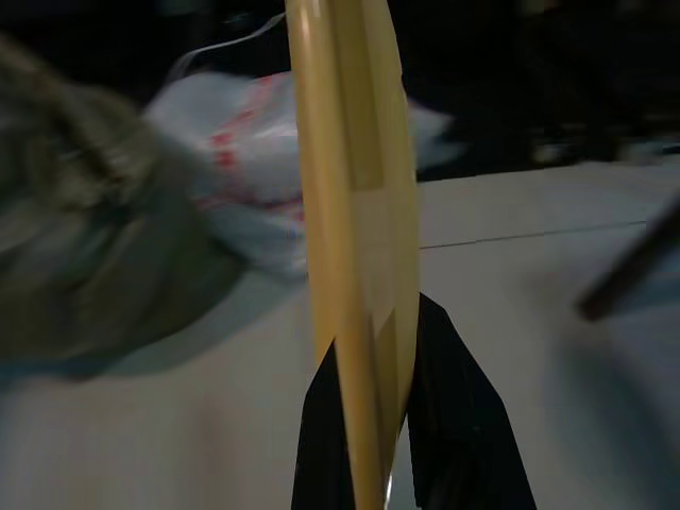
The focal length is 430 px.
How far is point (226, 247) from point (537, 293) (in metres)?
0.65

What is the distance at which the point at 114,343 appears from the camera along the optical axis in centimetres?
87.7

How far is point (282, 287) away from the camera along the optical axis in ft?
3.15

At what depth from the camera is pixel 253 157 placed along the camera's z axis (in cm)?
87.9

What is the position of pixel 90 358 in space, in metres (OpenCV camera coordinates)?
(-0.526, 0.227, 0.904)

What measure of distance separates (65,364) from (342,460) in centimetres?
103.8

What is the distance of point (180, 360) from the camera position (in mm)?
890

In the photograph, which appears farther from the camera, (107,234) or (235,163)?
(235,163)

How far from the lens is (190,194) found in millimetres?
802

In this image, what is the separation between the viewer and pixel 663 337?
880 millimetres

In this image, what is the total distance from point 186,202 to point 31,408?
21.00 inches

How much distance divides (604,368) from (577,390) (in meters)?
0.07

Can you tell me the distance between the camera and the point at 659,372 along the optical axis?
84.4 cm

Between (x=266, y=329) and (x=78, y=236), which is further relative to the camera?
(x=266, y=329)

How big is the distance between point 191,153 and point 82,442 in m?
0.59

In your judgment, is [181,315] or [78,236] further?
[181,315]

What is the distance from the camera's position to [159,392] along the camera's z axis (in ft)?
2.82

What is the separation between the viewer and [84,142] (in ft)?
2.12

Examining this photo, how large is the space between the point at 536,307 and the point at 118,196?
80.9 cm

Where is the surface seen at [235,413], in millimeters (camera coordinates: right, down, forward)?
(-203, 312, 826)

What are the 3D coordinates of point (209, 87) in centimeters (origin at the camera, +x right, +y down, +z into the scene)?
(-28.6, -35.2, 93.7)
